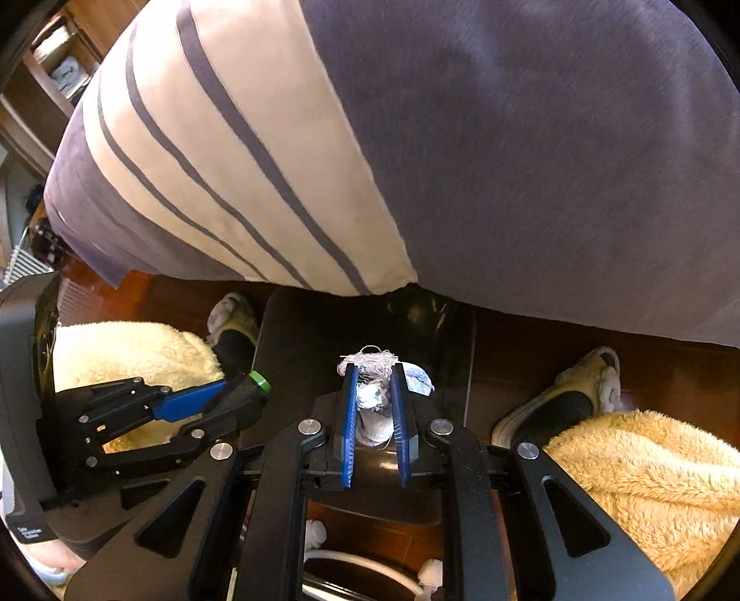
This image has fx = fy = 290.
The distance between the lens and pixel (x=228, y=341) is 45 cm.
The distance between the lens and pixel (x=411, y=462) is 6 cm.
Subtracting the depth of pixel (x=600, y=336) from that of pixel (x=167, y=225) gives -16 cm.
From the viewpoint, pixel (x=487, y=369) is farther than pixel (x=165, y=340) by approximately 8 cm.
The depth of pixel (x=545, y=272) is 13 cm.
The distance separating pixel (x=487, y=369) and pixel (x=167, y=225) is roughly 43 cm.
